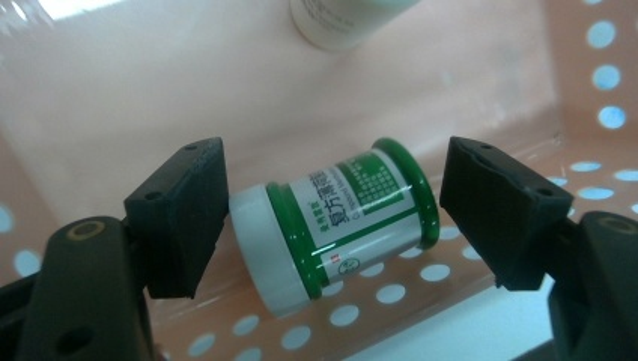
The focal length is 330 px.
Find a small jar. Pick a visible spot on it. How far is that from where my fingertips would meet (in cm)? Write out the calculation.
Where the fingertips would meet: pixel (333, 166), depth ≈ 10.8 cm
Small jar: pixel (322, 224), depth ≈ 9.0 cm
Ahead = object depth − fingertip depth = 9.0 − 10.8 = -1.8 cm
Right of the fingertips ≈ -0.4 cm
Down from the fingertips ≈ 1.7 cm
Distance = √(ahead² + right² + down²) = √((-1.8)² + (-0.4)² + 1.7²) = 2.5 cm
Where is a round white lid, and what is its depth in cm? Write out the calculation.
Pixel: (258, 229)
Edge pixels: (242, 191), (289, 311)
Apparent size = √((289 − 242)² + (311 − 191)²) = 129 px
Physical size ≈ 3.7 cm
Depth = focal length × physical size ÷ apparent size = 330 × 3.7 ÷ 129 = 9.5 cm
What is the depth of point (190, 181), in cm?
7.3
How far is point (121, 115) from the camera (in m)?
0.108
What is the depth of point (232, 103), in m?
0.114
